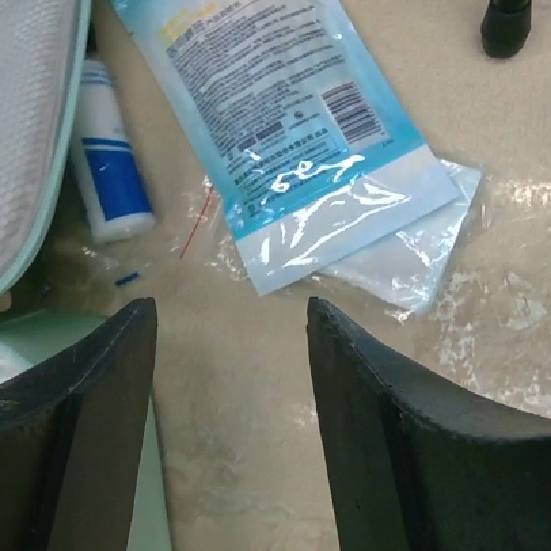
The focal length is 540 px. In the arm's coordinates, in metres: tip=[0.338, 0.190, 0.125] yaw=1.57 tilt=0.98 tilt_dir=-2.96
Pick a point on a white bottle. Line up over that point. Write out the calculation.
White bottle: pixel (102, 154)
Spot straight below the gripper: (286, 302)
Error right in the picture ≈ -0.078 m
Error up in the picture ≈ 0.066 m
Picture right, in the arm's axes = (cos(yaw), sin(yaw)) = (cos(1.57), sin(1.57)) = (0.001, 1.000)
Picture up, in the arm's axes = (-sin(yaw), cos(yaw)) = (-1.000, 0.001)
Move = error right × picture right + error up × picture up = -0.078 × (0.001, 1.000) + 0.066 × (-1.000, 0.001) = (-0.066, -0.078) m
Goal = tip + move = (0.338, 0.190) + (-0.066, -0.078) = (0.272, 0.112) m
Distance to move = √((-0.066)² + (-0.078)²) = 0.102 m
Already lined up (within 0.02 m)? 0.102 ≥ 0.02, so no
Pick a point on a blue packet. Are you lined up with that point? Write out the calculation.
Blue packet: pixel (319, 164)
Spot straight below the gripper: (286, 302)
Error right in the picture ≈ 0.017 m
Error up in the picture ≈ 0.059 m
Picture right, in the arm's axes = (cos(yaw), sin(yaw)) = (cos(1.57), sin(1.57)) = (0.001, 1.000)
Picture up, in the arm's axes = (-sin(yaw), cos(yaw)) = (-1.000, 0.001)
Move = error right × picture right + error up × picture up = 0.017 × (0.001, 1.000) + 0.059 × (-1.000, 0.001) = (-0.059, 0.017) m
Goal = tip + move = (0.338, 0.190) + (-0.059, 0.017) = (0.279, 0.207) m
Distance to move = √((-0.059)² + 0.017²) = 0.061 m
Lined up (within 0.02 m)? 0.061 ≥ 0.02, so no
